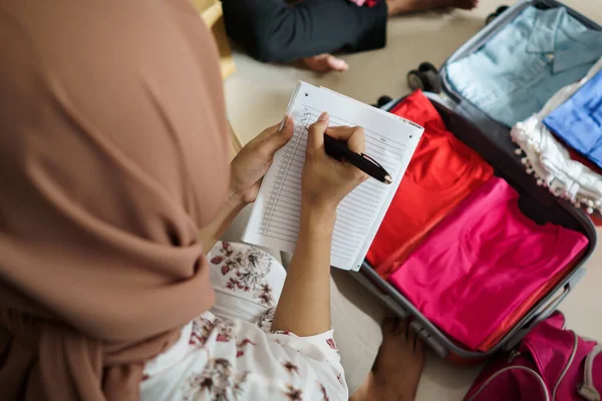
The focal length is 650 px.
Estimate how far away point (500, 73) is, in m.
1.202
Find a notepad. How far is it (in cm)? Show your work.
Location: (359, 203)
Edges: (279, 249), (381, 110)
Size in the image = sqrt((381 - 279)^2 + (249 - 110)^2) = 172 px
Actual size: about 22.1 cm
Distance = focal length * actual size / size in the image = 650 * 22.1 / 172 = 83.5 cm
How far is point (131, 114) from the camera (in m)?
0.530
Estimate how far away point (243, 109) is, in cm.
130.9
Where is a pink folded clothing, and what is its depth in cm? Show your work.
Location: (484, 264)
Edges: (415, 306), (552, 224)
Size in the image = sqrt((552 - 415)^2 + (306 - 224)^2) = 160 px
Actual size: about 25.1 cm
Distance = focal length * actual size / size in the image = 650 * 25.1 / 160 = 102.0 cm
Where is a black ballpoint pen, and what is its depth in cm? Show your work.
Location: (355, 159)
Edges: (324, 141), (392, 180)
Size in the image = sqrt((392 - 324)^2 + (180 - 141)^2) = 78 px
Actual size: about 9.1 cm
Distance = focal length * actual size / size in the image = 650 * 9.1 / 78 = 75.8 cm
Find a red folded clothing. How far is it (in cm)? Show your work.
Location: (424, 186)
Edges: (386, 277), (444, 124)
Size in the image = sqrt((444 - 386)^2 + (277 - 124)^2) = 164 px
Actual size: about 27.5 cm
Distance = focal length * actual size / size in the image = 650 * 27.5 / 164 = 109.0 cm
